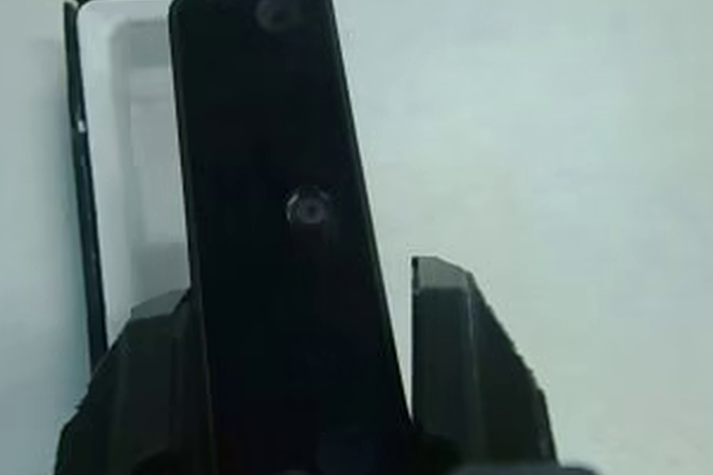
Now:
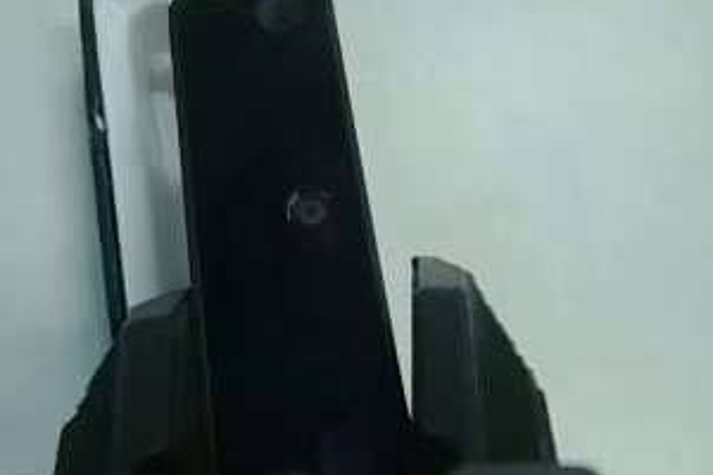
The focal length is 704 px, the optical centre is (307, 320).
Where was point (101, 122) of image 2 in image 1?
[83, 131]
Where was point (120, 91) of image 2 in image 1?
[100, 103]
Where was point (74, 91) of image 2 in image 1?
[58, 101]
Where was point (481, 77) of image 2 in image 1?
[433, 102]
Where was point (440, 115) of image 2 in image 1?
[396, 135]
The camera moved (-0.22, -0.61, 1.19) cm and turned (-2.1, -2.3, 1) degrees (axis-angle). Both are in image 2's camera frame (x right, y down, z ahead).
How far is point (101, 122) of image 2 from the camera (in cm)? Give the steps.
Same point in image 1: (83, 131)
Lens distortion: small
Corrected for the turn = (83, 131) rotated by (2.1, 2.3, -1) degrees = (108, 109)
Parallax in y = 109 - 122 = -13 px
Pixels from centre = 109 - 320 = -211 px
Depth = (focal length * move down - pixels from centre * move ahead) / parallax = (704 * (-0.61) - (-211) * 1.19) / (-13) = (-429.44 - (-251.09)) / (-13) = -178.35 / (-13) = 13.7 cm
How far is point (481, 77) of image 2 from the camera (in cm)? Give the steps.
Same point in image 1: (433, 102)
Lens distortion: small
Corrected for the turn = (433, 102) rotated by (2.1, 2.3, -1) degrees = (460, 69)
Parallax in x = 460 - 481 = -21 px
Pixels from centre = 460 - 307 = 153 px
Depth = (focal length * move right - pixels from centre * move ahead) / parallax = (704 * (-0.22) - 153 * 1.19) / (-21) = (-154.88 - 182.07) / (-21) = -336.95 / (-21) = 16.0 cm
